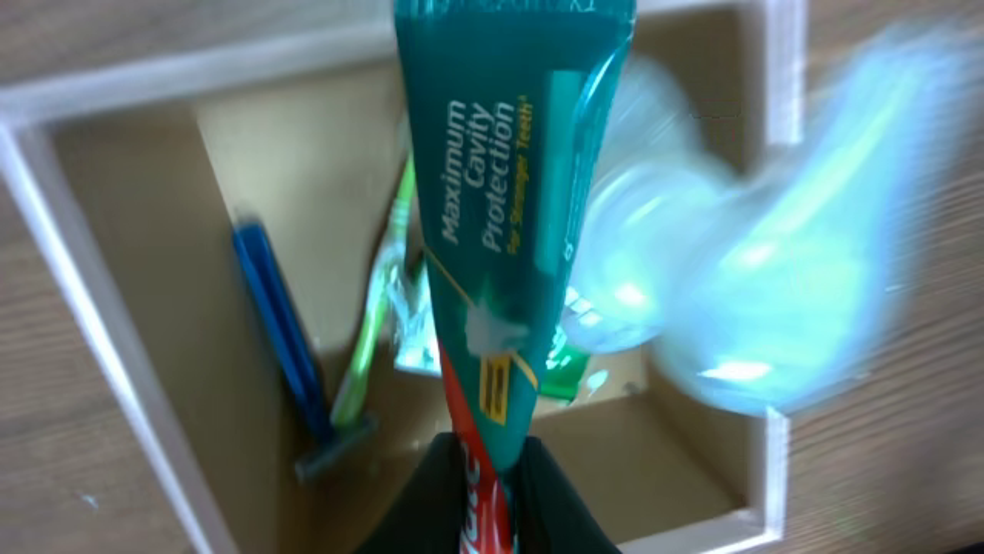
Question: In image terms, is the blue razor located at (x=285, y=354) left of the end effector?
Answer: yes

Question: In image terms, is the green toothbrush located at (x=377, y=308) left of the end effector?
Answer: yes

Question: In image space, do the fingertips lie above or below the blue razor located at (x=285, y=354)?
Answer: In the picture, the fingertips are below the blue razor located at (x=285, y=354).

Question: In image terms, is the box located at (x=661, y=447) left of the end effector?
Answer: no

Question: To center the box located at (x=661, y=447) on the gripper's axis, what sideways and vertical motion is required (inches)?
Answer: Go 3 inches right and 4 inches down.

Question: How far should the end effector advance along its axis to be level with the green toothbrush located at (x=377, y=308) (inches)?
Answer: Roughly 5 inches.

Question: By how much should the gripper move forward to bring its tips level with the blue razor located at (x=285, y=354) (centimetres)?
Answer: About 12 centimetres.

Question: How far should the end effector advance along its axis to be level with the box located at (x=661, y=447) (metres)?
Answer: I'd say 0.11 metres.

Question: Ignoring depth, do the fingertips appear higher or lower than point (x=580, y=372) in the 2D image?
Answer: The fingertips are lower in the 2D image.

